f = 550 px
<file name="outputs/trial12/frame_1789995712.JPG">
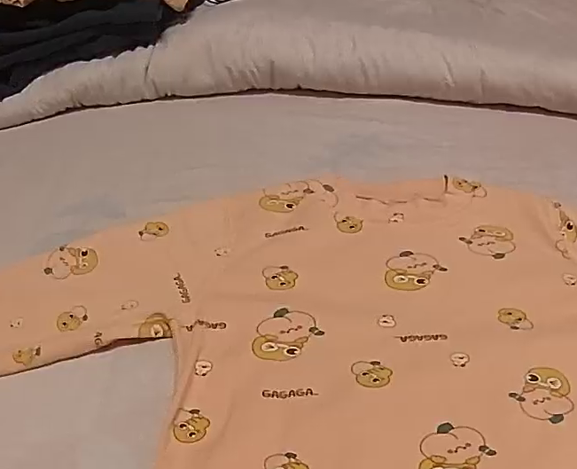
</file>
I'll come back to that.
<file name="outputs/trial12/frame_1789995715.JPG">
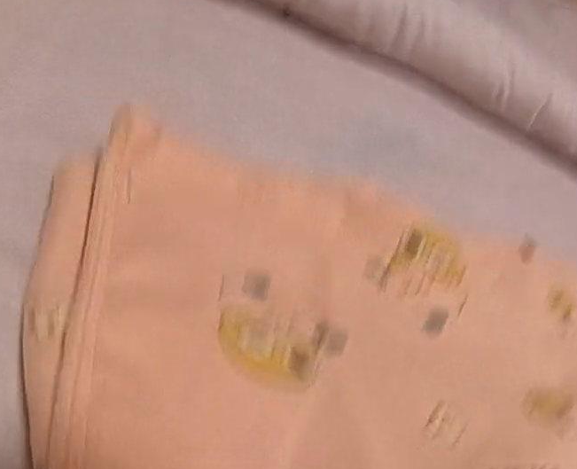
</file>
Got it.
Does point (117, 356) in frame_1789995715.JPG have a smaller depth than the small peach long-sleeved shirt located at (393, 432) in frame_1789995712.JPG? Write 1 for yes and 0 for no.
1
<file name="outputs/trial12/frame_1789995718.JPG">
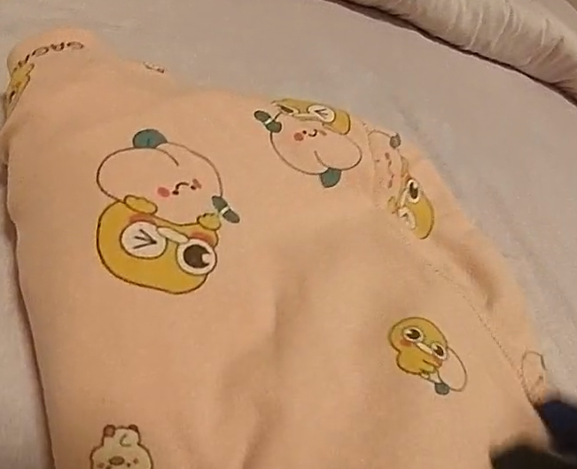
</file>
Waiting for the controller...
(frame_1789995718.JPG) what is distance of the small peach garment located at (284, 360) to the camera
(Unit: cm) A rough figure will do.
approximately 13 centimeters
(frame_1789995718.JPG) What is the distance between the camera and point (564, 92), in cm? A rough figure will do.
approximately 61 centimeters
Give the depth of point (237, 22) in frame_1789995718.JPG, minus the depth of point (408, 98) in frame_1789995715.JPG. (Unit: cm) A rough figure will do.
-7 centimeters
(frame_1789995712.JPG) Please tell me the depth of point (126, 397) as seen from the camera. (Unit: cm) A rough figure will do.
approximately 33 centimeters
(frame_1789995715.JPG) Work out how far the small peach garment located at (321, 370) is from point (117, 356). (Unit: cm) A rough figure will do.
approximately 6 centimeters
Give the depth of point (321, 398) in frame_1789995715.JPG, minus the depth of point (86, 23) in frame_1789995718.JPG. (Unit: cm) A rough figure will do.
-11 centimeters
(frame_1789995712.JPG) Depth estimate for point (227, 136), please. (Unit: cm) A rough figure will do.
approximately 59 centimeters
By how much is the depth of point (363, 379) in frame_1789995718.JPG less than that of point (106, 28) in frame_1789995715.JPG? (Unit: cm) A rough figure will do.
15 centimeters
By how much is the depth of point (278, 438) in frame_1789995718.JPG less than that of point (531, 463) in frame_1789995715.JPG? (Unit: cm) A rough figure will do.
5 centimeters
